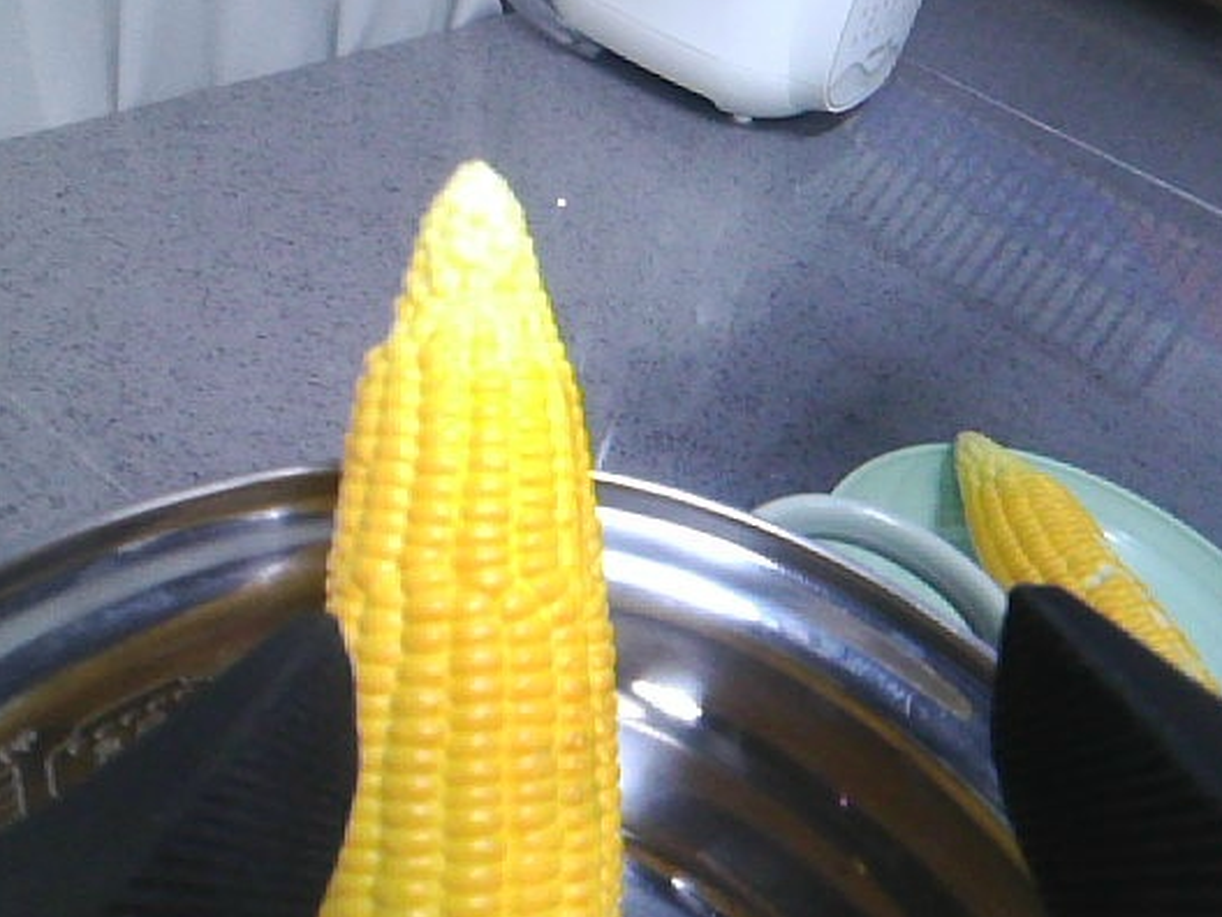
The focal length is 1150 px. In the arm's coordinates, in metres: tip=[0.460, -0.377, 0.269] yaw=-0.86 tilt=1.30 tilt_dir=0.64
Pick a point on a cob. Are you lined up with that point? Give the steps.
Cob: at (477, 642)
Going straight down, the gripper lands at: (562, 908)
Error right in the picture ~ -0.018 m
Error up in the picture ~ 0.025 m
Picture right, in the arm's axes = (cos(yaw), sin(yaw)) = (cos(-0.86), sin(-0.86)) = (0.652, -0.758)
Picture up, in the arm's axes = (-sin(yaw), cos(yaw)) = (0.758, 0.652)
Move = error right * picture right + error up * picture up = -0.018 * (0.652, -0.758) + 0.025 * (0.758, 0.652) = (0.007, 0.030) m
New position = tip + move = (0.460, -0.377) + (0.007, 0.030) = (0.467, -0.347) m
Distance to move = sqrt(0.007**2 + 0.030**2) = 0.031 m
Lined up (within 0.02 m)? 0.031 >= 0.02, so no
